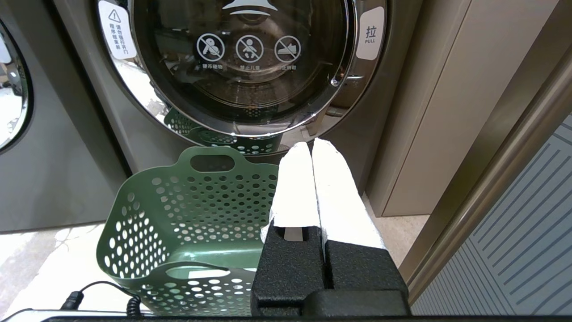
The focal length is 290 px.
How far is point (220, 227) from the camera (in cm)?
81.3
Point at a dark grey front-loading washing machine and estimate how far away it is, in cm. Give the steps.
Pixel: (253, 75)
Endpoints: (98, 95), (393, 95)
Apparent size = 393 - 98 = 295 px
True size ≈ 65.6 cm
Distance = focal length * true size / apparent size = 290 * 65.6 / 295 = 64.5 cm
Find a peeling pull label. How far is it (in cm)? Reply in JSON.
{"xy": [114, 16], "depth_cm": 49.7}
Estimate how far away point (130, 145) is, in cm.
70.4
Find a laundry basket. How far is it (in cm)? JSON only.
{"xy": [179, 245], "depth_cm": 82.1}
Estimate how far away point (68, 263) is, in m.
0.804
